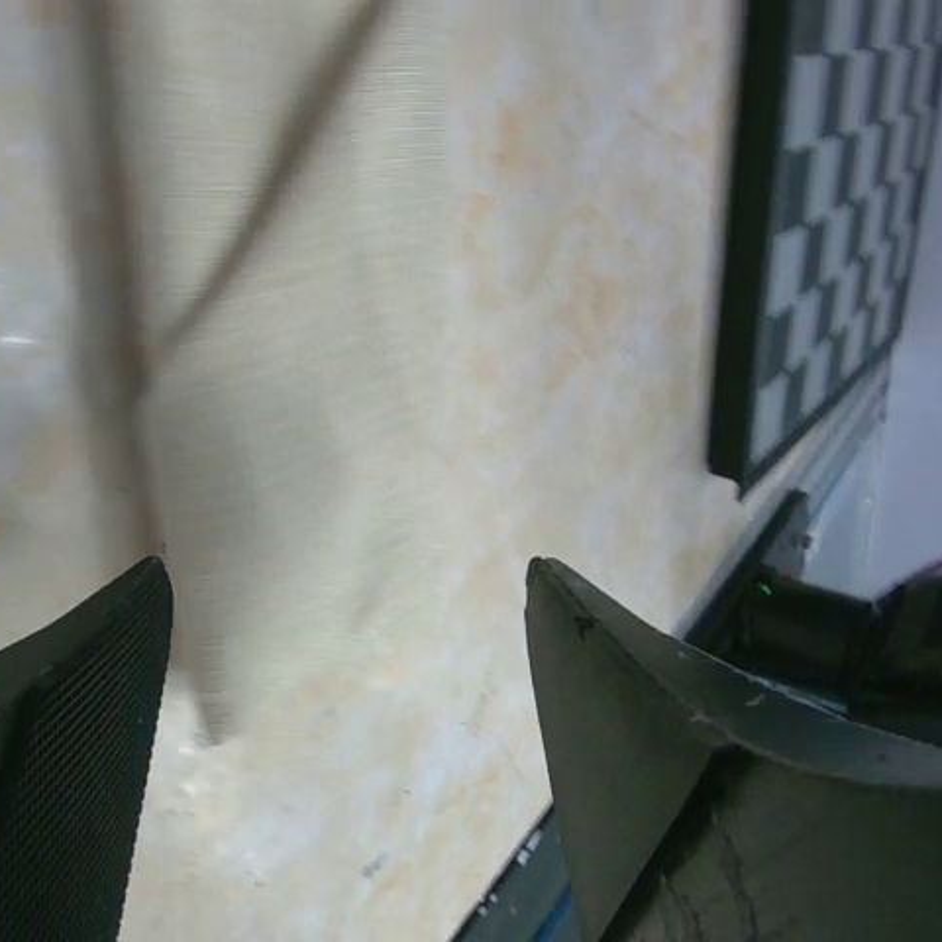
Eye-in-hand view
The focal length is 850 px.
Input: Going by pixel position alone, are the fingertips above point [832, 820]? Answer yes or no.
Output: Yes.
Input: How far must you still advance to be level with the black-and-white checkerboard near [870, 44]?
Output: 33.7 cm.
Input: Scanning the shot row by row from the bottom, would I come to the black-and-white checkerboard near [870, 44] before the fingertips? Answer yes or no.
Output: No.
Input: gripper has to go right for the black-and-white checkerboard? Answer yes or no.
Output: Yes.
